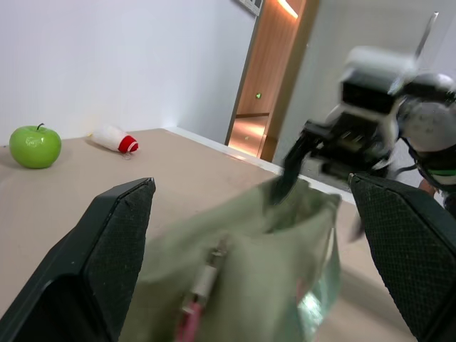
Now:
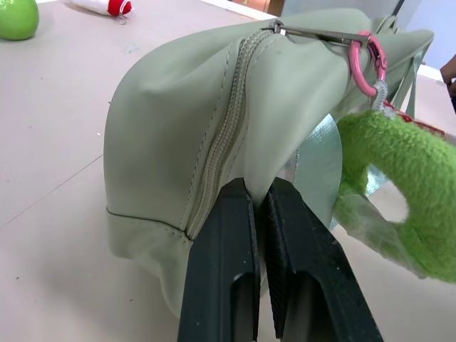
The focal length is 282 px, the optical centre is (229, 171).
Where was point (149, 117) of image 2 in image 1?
hidden
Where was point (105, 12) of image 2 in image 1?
[116, 149]
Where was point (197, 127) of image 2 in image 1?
hidden
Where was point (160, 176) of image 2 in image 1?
hidden
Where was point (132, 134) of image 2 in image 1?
hidden
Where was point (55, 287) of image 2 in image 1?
out of view
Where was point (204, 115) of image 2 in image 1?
hidden
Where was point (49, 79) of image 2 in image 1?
[51, 203]
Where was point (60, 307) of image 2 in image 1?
out of view
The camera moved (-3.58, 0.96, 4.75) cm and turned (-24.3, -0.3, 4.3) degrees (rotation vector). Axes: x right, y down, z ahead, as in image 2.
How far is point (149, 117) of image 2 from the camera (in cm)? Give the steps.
Match in image 1: hidden, so can't triangulate
Estimated depth ≈ 10.8 cm
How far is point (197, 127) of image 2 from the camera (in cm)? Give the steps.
Match in image 1: hidden, so can't triangulate
Estimated depth ≈ 10.6 cm
